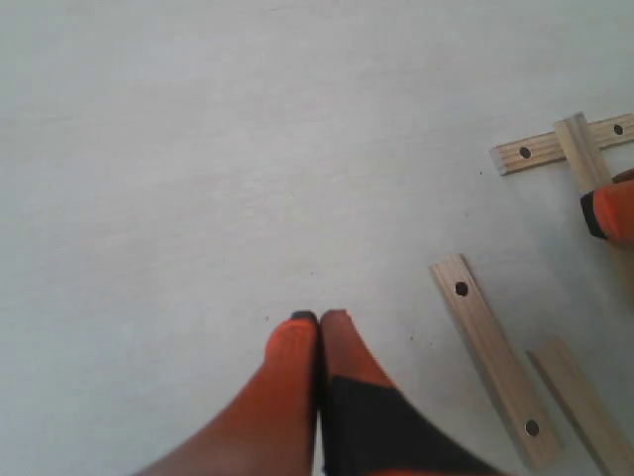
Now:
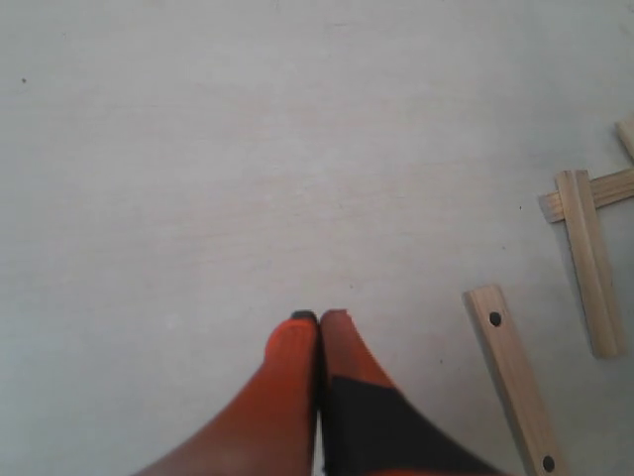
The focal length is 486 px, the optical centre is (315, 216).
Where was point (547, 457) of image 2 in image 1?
[530, 422]
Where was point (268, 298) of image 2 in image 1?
[227, 297]
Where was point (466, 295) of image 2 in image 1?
[430, 268]
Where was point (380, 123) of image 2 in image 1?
[327, 105]
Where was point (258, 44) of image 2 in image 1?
[191, 39]
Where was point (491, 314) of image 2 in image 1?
[457, 285]
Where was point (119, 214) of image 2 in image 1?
[61, 230]
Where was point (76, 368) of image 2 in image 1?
[32, 391]
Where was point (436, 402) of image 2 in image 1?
[410, 379]
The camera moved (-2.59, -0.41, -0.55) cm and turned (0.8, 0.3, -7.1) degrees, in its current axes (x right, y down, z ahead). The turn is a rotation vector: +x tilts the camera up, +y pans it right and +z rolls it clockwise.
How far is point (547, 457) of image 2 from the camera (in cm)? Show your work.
In image 1: (530, 422)
Lens distortion: small
Without the rotation = (530, 422) rotated by (-0.8, -0.3, 7.1) degrees = (501, 455)
Parallax in x = 501 - 547 = -46 px
Pixels from centre = 501 - 315 = 186 px
Depth = (focal length * move right - pixels from centre * move ahead) / parallax = (486 * (-2.59) - 186 * (-0.55)) / (-46) = (-1258.74 - (-102.3)) / (-46) = -1156.44 / (-46) = 25.1 cm
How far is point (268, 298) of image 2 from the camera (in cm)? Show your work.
In image 1: (227, 297)
Lens distortion: small
Without the rotation = (227, 297) rotated by (-0.8, -0.3, 7.1) degrees = (214, 292)
Parallax in x = 214 - 268 = -54 px
Pixels from centre = 214 - 315 = -101 px
Depth = (focal length * move right - pixels from centre * move ahead) / parallax = (486 * (-2.59) - (-101) * (-0.55)) / (-54) = (-1258.74 - 55.55) / (-54) = -1314.29 / (-54) = 24.3 cm
